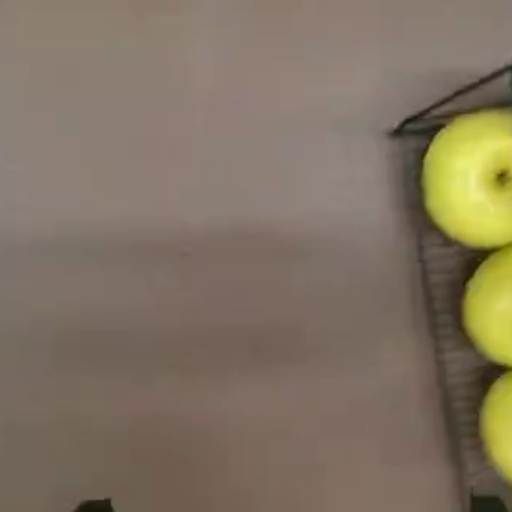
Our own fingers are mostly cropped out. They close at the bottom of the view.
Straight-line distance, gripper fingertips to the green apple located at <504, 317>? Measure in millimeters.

Right now, the green apple located at <504, 317> is 365 mm from the gripper tips.

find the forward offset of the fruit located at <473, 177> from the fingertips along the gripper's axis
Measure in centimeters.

In the gripper's forward direction, the gap from the tips to the fruit located at <473, 177> measures 32 cm.

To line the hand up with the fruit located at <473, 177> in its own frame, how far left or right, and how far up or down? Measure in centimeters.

To line the gripper up with the fruit located at <473, 177> in its own frame, it should move 12 cm to the right and 10 cm up.

